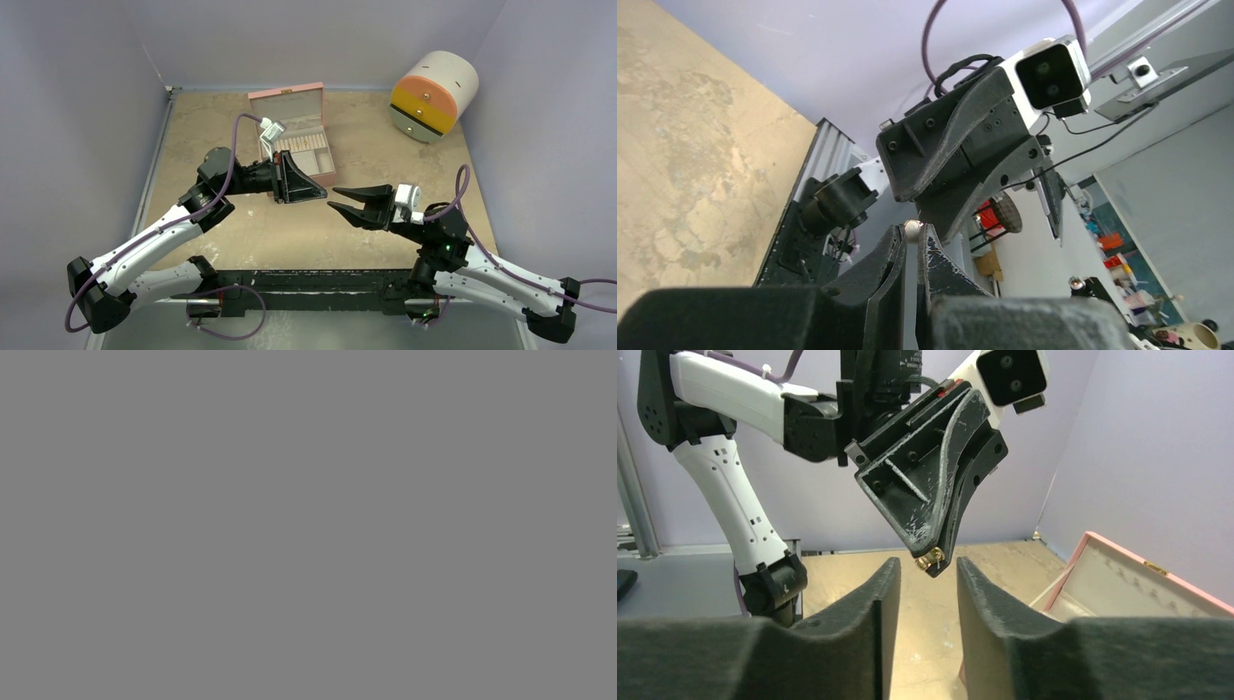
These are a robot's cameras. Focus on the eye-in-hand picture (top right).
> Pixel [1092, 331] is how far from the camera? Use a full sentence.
Looking through the camera, pixel [1092, 331] is about 0.03 m away.
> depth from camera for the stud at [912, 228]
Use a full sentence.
In this image, the depth of the stud at [912, 228] is roughly 0.13 m.
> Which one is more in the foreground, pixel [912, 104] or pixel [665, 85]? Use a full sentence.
Between pixel [912, 104] and pixel [665, 85], the one more in the foreground is pixel [665, 85].
